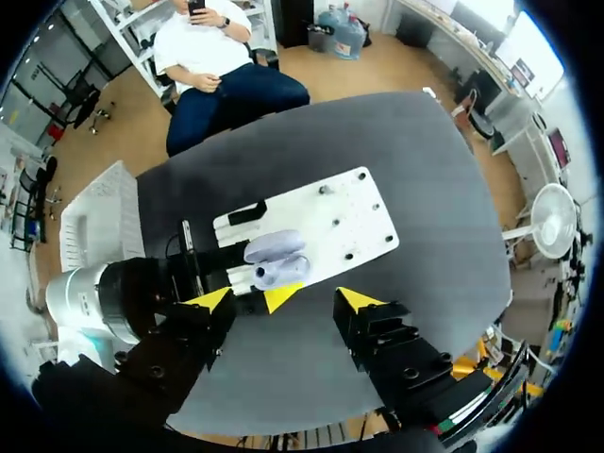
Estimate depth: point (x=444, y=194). around 33.9 centimeters
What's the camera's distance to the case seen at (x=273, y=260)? around 15.4 centimeters
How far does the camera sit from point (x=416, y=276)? around 30.9 centimeters
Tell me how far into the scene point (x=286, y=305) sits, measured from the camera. around 31.2 centimeters
